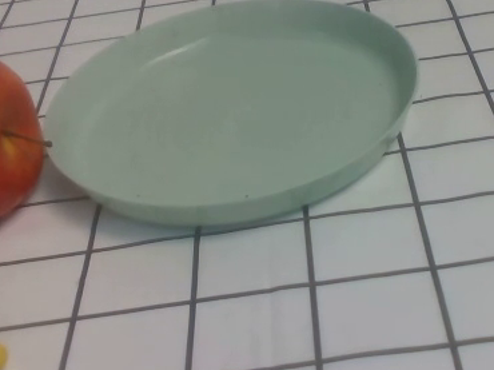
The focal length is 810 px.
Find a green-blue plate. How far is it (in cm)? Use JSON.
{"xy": [234, 106], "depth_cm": 43.3}
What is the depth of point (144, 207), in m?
0.358
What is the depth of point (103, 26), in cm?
52.5
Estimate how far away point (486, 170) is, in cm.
37.4
